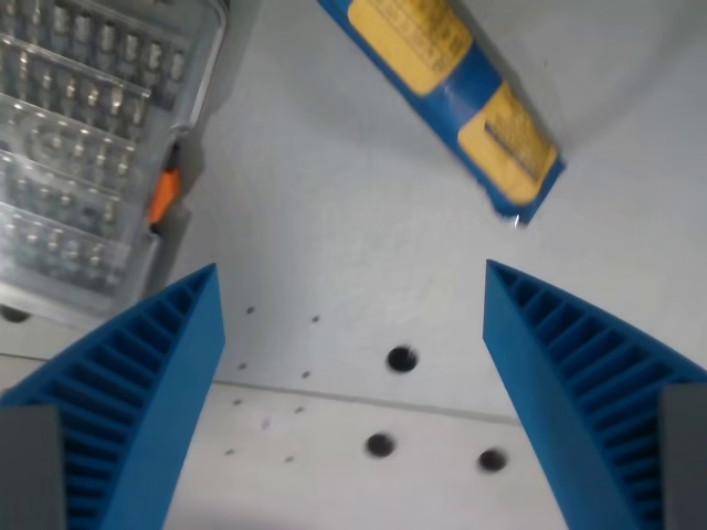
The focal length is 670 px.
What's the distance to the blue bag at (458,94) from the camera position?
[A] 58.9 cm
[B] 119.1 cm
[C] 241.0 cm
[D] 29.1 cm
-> [D] 29.1 cm
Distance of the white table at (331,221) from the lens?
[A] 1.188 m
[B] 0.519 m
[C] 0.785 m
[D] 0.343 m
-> [D] 0.343 m
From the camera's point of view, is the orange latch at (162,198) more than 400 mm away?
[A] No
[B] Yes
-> [A] No
